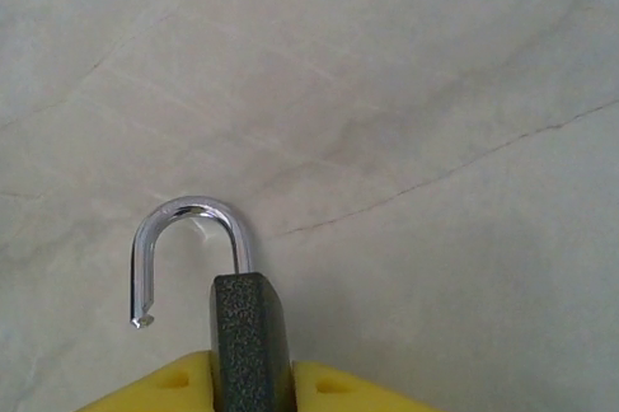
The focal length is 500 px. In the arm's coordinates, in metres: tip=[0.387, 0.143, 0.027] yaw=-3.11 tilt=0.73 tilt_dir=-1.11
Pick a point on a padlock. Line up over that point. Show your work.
Padlock: at (253, 336)
Where the gripper would land: (284, 374)
Offset right in the picture ≈ 0.006 m (measured in the arm's xy plane; from this camera angle, the point appears left of the landing spot)
Offset up in the picture ≈ 0.011 m
Picture right, in the arm's axes = (cos(yaw), sin(yaw)) = (cos(-3.11), sin(-3.11)) = (-1.000, -0.032)
Picture up, in the arm's axes = (-sin(yaw), cos(yaw)) = (0.032, -1.000)
Move = offset right · picture right + offset up · picture up = 0.006 · (-1.000, -0.032) + 0.011 · (0.032, -1.000) = (-0.006, -0.011) m
Target = tip + move = (0.387, 0.143) + (-0.006, -0.011) = (0.381, 0.132) m
Distance to move = √((-0.006)² + (-0.011)²) = 0.013 m
Lined up before moving (within 0.02 m)? 0.013 < 0.02, so yes
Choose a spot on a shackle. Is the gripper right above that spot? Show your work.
Shackle: at (183, 225)
Where the gripper would land: (284, 374)
Offset right in the picture ≈ -0.024 m
Offset up in the picture ≈ 0.034 m
Picture right, in the arm's axes = (cos(yaw), sin(yaw)) = (cos(-3.11), sin(-3.11)) = (-1.000, -0.032)
Picture up, in the arm's axes = (-sin(yaw), cos(yaw)) = (0.032, -1.000)
Move = offset right · picture right + offset up · picture up = -0.024 · (-1.000, -0.032) + 0.034 · (0.032, -1.000) = (0.025, -0.033) m
Target = tip + move = (0.387, 0.143) + (0.025, -0.033) = (0.412, 0.110) m
Distance to move = √(0.025² + (-0.033)²) = 0.041 m
Lined up (within 0.02 m)? 0.041 ≥ 0.02, so no
